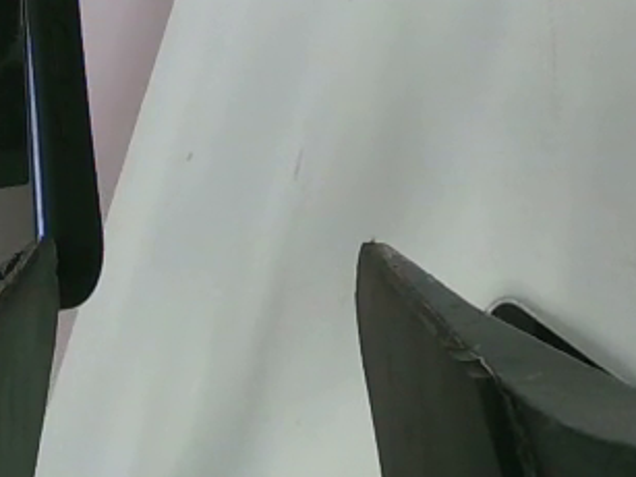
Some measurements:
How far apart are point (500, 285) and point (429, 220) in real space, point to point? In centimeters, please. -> 6.8 centimeters
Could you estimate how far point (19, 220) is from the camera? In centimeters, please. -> 15.4 centimeters
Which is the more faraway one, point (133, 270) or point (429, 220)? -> point (133, 270)
